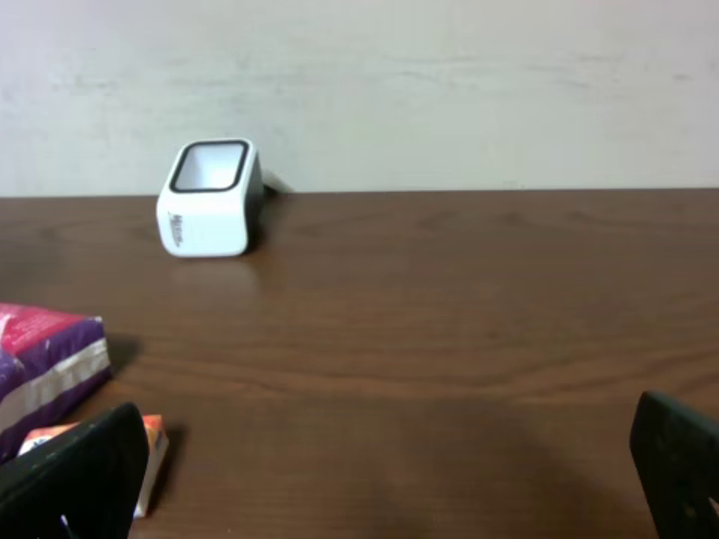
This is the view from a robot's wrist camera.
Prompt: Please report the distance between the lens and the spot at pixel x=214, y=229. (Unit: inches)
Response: about 18.7 inches

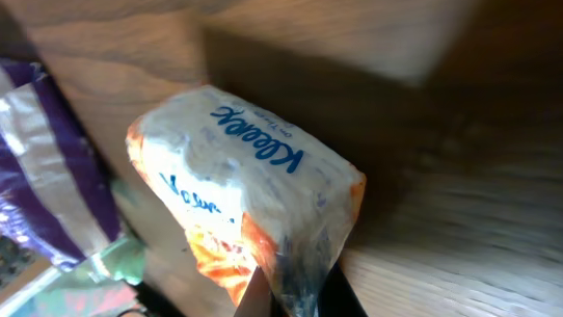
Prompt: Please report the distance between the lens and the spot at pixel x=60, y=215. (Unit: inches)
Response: about 8.4 inches

